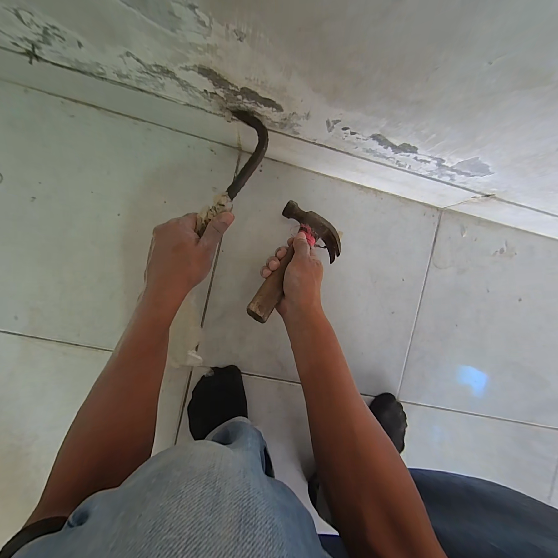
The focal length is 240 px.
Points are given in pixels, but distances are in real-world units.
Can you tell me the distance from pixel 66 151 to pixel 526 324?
93.8 centimetres

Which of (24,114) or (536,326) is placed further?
(536,326)

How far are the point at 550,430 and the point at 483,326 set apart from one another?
0.946 feet

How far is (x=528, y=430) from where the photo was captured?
1.711ft

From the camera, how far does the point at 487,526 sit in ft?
0.772

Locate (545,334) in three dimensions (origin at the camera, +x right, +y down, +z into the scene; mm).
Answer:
(567, 117, 510)

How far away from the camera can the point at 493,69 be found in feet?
0.629

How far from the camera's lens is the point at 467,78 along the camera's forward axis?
0.204m

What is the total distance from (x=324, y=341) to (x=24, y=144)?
562 mm

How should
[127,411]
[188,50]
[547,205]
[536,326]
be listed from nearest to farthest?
1. [188,50]
2. [127,411]
3. [547,205]
4. [536,326]

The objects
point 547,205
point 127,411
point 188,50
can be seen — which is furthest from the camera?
point 547,205

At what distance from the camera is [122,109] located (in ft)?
1.293

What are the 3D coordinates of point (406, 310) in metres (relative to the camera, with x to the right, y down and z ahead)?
(0.254, 0.062, 0.477)

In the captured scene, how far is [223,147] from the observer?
421mm

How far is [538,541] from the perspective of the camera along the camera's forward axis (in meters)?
0.207

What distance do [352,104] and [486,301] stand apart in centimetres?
48.5

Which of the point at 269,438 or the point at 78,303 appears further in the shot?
the point at 269,438

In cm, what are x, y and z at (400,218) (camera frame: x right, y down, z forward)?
(23.6, -11.7, 46.8)

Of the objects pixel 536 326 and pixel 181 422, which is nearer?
pixel 181 422

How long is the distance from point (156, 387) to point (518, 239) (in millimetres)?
710

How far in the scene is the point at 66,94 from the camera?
0.388 metres

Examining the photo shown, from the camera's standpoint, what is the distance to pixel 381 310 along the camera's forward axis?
18.47 inches

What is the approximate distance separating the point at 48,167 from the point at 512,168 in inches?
27.12
